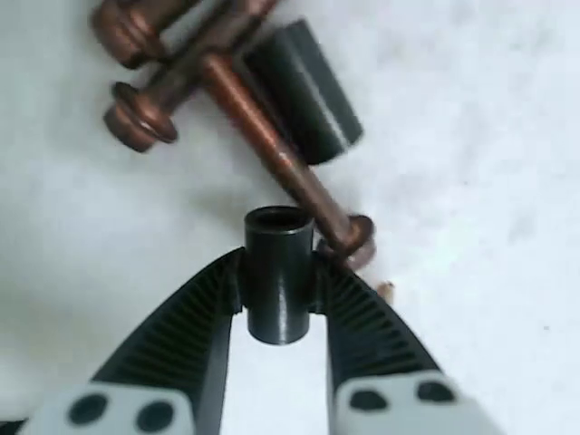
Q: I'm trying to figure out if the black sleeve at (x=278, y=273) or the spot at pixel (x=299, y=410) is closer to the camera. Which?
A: The black sleeve at (x=278, y=273).
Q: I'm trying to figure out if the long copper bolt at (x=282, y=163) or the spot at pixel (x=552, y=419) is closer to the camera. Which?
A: The long copper bolt at (x=282, y=163).
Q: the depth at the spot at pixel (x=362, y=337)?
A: 9.6 cm.
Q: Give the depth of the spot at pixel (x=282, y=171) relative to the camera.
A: 11.4 cm.
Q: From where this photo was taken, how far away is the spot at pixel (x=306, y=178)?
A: 11.7 cm.
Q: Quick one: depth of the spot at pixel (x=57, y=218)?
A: 13.3 cm.
